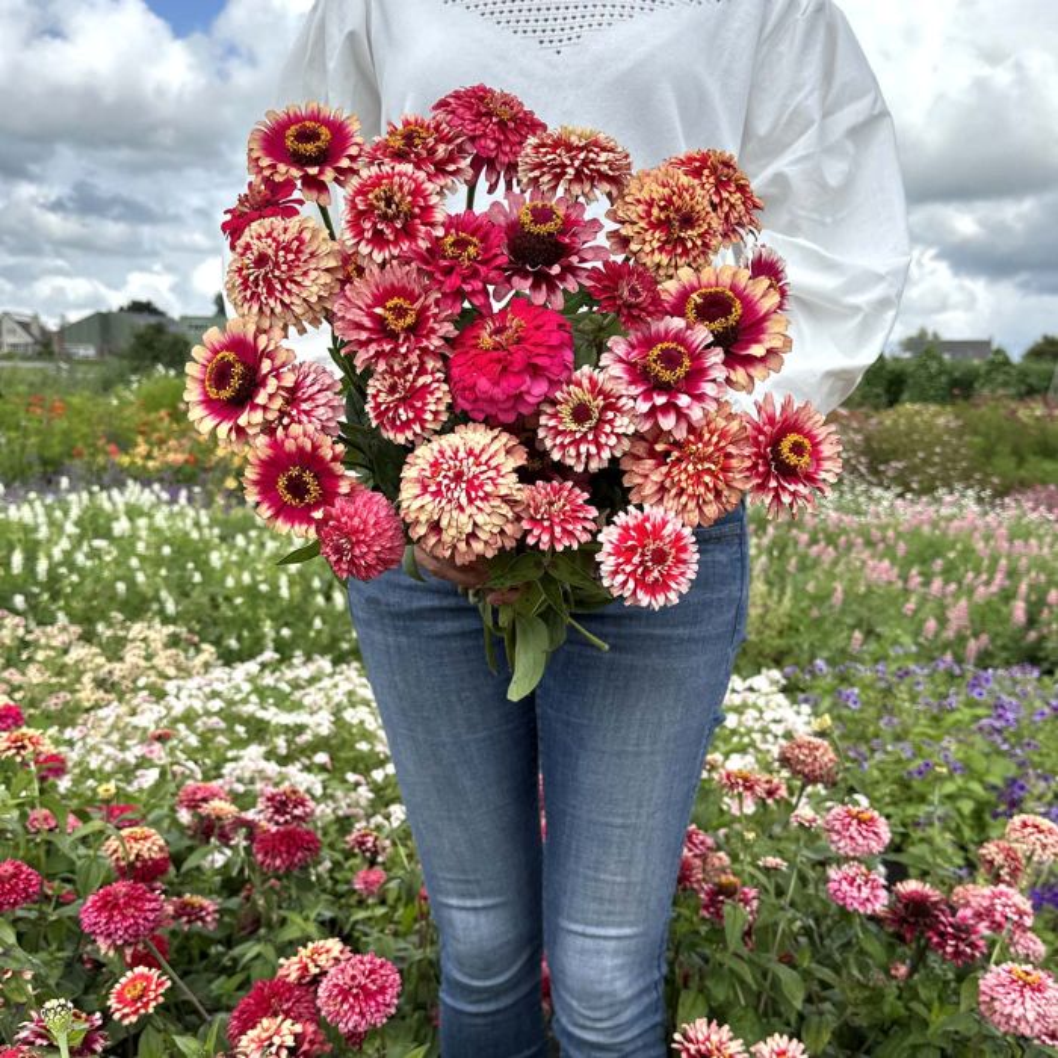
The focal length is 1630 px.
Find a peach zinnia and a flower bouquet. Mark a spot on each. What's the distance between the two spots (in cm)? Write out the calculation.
Peach zinnia: at (733, 319), depth ≈ 116.5 cm
Flower bouquet: at (502, 361), depth ≈ 113.0 cm
Offset across the image ≈ 16.8 cm
Depth offset = 116.5 - 113.0 = 3.5 cm
Straight-line distance = √(offset across the image² + depth offset²) = √(16.8² + 3.5²) = 17.2 cm
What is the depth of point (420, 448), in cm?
113.5
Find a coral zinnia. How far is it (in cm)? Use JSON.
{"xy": [464, 493], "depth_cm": 111.6}
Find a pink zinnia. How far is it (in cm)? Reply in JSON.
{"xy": [510, 361], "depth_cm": 112.8}
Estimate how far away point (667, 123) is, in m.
1.58
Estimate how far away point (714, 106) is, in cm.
158.9
